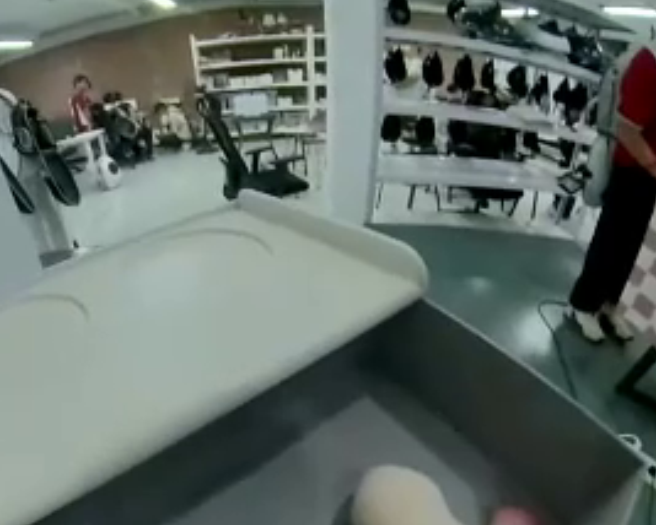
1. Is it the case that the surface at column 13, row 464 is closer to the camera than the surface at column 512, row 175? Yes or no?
Yes
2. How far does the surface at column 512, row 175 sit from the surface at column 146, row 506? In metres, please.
3.028m
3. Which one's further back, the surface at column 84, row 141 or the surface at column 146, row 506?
The surface at column 84, row 141
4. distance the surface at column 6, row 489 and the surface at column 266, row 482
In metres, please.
0.105m
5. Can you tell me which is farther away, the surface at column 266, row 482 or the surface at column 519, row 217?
The surface at column 519, row 217
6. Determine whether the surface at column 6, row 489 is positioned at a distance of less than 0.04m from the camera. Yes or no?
No
